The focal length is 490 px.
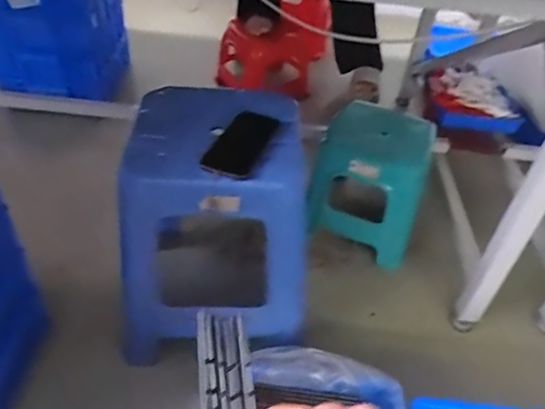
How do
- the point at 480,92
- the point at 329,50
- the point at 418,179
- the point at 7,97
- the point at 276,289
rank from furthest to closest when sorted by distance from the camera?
1. the point at 329,50
2. the point at 7,97
3. the point at 480,92
4. the point at 418,179
5. the point at 276,289

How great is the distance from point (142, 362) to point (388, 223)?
22.82 inches

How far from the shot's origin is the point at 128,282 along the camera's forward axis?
0.820 m

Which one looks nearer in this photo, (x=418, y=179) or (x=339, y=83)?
(x=418, y=179)

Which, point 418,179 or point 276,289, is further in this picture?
point 418,179

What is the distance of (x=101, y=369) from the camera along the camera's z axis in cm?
86.7

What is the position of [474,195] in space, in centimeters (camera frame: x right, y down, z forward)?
(56.8, -2.6, 134.4)

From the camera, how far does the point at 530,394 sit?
1.332 meters

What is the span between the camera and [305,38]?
1.474 metres

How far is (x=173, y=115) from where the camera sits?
31.26 inches

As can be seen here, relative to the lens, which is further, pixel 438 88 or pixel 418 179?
pixel 438 88

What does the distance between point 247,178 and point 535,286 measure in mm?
733

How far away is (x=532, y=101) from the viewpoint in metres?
1.411

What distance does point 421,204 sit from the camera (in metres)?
1.069

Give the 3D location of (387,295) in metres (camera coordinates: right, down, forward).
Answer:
(0.250, 0.198, 1.045)

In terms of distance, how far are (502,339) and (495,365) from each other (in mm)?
138

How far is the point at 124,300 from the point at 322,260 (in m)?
0.491

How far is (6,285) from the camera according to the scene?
889 millimetres

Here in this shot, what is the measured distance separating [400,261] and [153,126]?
64.8 cm

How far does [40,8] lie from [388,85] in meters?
1.032

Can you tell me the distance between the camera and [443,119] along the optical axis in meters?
1.273

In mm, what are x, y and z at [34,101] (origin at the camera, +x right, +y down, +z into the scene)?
(-657, -286, 1379)

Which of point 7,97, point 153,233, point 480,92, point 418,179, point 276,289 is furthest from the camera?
point 7,97
